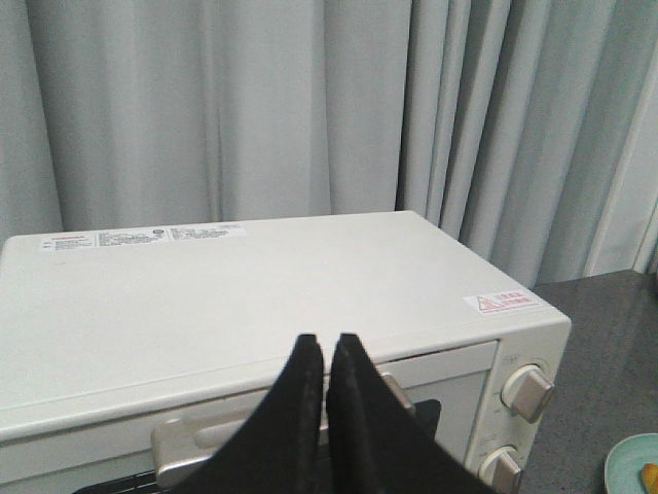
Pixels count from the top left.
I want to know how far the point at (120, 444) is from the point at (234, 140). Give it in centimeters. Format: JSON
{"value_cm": 33.1}
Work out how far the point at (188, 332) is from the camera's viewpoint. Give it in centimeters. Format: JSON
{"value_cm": 28.6}
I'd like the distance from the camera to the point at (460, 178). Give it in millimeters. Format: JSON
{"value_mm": 700}
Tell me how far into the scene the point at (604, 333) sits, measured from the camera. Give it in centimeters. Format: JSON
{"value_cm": 69.7}
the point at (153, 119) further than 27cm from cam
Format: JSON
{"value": true}
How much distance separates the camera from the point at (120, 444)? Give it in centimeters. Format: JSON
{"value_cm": 23.8}
